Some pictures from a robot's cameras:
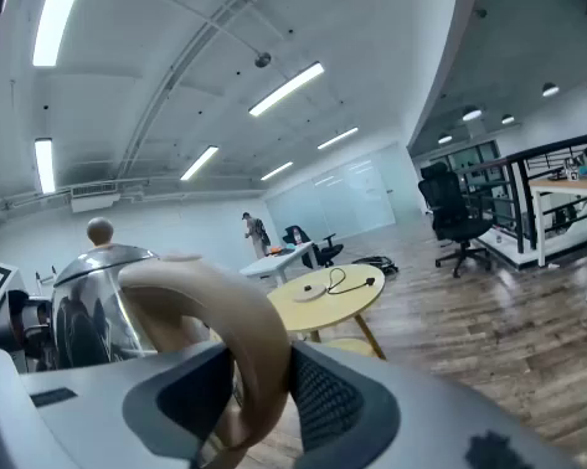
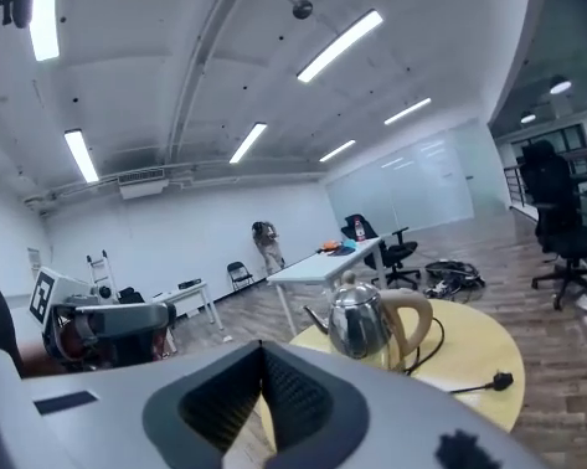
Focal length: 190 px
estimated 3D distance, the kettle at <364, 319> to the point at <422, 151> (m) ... 6.20
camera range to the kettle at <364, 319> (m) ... 0.31
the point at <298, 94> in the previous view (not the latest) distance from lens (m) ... 3.76
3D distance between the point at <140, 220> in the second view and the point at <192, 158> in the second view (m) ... 1.95
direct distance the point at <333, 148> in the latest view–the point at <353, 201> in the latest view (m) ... 1.90
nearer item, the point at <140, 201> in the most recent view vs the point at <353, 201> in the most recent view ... point at <140, 201> in the most recent view
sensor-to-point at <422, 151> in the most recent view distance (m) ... 4.73
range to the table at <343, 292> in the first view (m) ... 0.75
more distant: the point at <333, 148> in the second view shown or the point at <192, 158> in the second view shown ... point at <333, 148> in the second view shown
